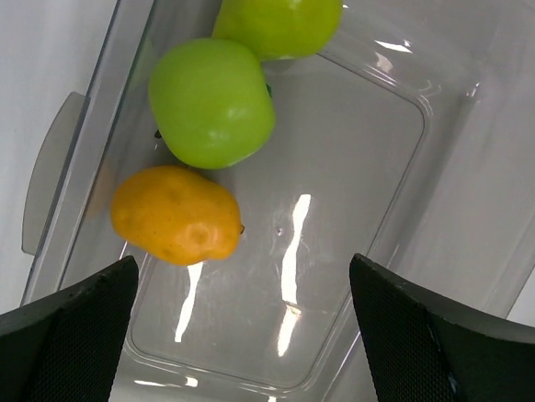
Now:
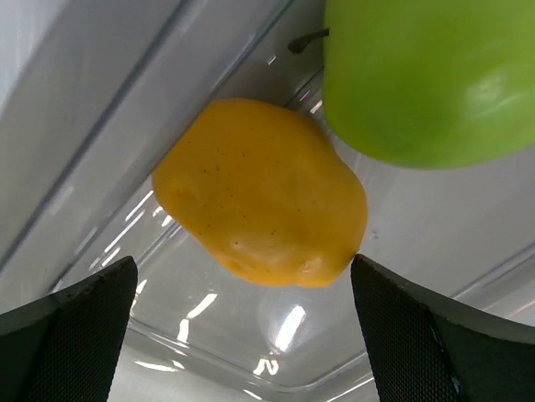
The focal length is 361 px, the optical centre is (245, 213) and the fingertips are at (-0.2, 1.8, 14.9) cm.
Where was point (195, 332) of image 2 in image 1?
[185, 350]
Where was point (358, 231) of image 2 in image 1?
[229, 210]
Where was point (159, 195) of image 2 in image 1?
[114, 225]
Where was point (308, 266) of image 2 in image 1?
[207, 239]
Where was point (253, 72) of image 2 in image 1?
[148, 155]
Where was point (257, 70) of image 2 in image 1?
[150, 153]
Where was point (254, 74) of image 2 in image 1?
[150, 156]
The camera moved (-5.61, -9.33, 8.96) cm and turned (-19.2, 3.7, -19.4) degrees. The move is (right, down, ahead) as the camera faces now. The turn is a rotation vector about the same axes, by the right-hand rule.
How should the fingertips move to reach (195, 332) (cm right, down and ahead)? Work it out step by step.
Same point in image 1: (185, 350)
Lens distortion: small
With the camera's turn undone = (185, 350) rotated by (19.2, -3.7, 19.4) degrees = (144, 196)
Shift in y = 196 - 332 = -136 px
Pixels from centre = 196 - 213 = -17 px
Depth = (focal length * move down - pixels from centre * move ahead) / shift = (361 * (-9.33) - (-17) * 8.96) / (-136) = (-3368.13 - (-152.32)) / (-136) = -3215.81 / (-136) = 23.6 cm
Right of the camera = (x - centre x) * depth / focal length = (195 - 245) * 23.6 / 361 = -3.3 cm
Down from the camera = (y - centre y) * depth / focal length = (332 - 213) * 23.6 / 361 = 7.8 cm
From the fingertips = (right, down, depth) - fingertips = (-3.3, 7.8, 23.6) - (-0.2, 1.8, 14.9) = (-3.1, 6.0, 8.7) cm
Between the fingers? no
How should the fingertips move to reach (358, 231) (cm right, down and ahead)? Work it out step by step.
Same point in image 1: (229, 210)
Lens distortion: small
With the camera's turn undone = (229, 210) rotated by (19.2, -3.7, 19.4) degrees = (227, 76)
Shift in y = 76 - 231 = -155 px
Pixels from centre = 76 - 213 = -137 px
Depth = (focal length * move down - pixels from centre * move ahead) / shift = (361 * (-9.33) - (-137) * 8.96) / (-155) = (-3368.13 - (-1227.52)) / (-155) = -2140.61 / (-155) = 13.8 cm
Right of the camera = (x - centre x) * depth / focal length = (358 - 245) * 13.8 / 361 = 4.3 cm
Down from the camera = (y - centre y) * depth / focal length = (231 - 213) * 13.8 / 361 = 0.7 cm
From the fingertips = (right, down, depth) - fingertips = (4.3, 0.7, 13.8) - (-0.2, 1.8, 14.9) = (4.5, -1.1, -1.1) cm
Between the fingers? maybe
